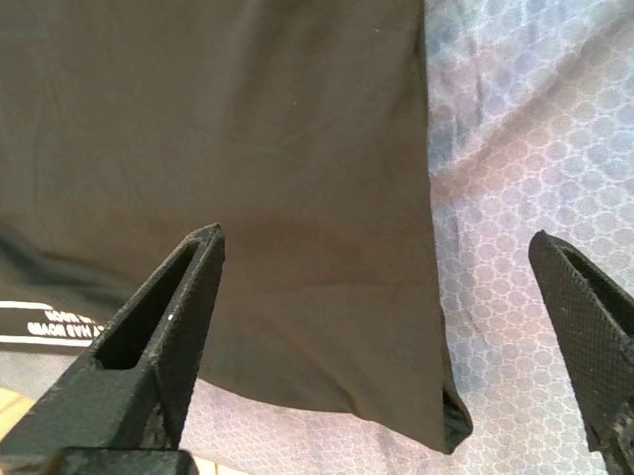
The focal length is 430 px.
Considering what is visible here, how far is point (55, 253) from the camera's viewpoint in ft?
0.877

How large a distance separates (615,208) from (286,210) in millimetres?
126

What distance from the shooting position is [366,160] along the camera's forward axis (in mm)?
167

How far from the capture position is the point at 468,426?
0.195m

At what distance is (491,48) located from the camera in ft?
0.459

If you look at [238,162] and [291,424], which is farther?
[291,424]

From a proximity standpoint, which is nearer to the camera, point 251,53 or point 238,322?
point 251,53

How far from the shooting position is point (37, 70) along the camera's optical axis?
0.220 m

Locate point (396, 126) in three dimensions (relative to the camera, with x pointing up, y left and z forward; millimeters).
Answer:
(41, -29, 157)

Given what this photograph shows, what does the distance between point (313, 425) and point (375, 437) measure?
0.131 feet

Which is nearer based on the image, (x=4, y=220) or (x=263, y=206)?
(x=263, y=206)

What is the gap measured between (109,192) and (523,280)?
203mm

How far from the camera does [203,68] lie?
18.4 cm

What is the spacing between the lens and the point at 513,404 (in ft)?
0.596

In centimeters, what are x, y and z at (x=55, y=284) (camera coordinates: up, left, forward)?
(-3.0, 16.5, 27.8)

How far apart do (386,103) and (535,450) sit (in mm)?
165

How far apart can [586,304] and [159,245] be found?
203 millimetres

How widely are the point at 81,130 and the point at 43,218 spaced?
6.6 cm

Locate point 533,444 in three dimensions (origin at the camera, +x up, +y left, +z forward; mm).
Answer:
(-93, -97, 183)

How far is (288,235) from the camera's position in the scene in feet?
0.644

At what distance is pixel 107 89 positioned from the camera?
207 mm
